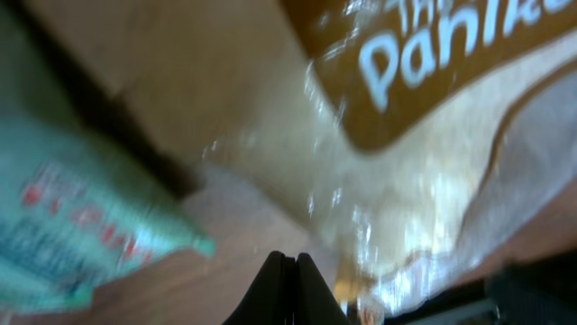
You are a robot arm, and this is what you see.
[request] Quick one: depth of the surface at [309, 31]?
[A] 192 millimeters
[B] 90 millimeters
[reply] B
[request] Say the depth of the surface at [93, 73].
[A] 47 millimeters
[B] 80 millimeters
[reply] B
[request] what depth is the surface at [117, 207] at
[A] 45 millimeters
[B] 15 millimeters
[C] 78 millimeters
[D] 26 millimeters
[reply] C
[request] Okay, how far behind the surface at [222, 35] does the surface at [524, 211] sit?
[A] 395 millimeters
[B] 232 millimeters
[C] 136 millimeters
[reply] C
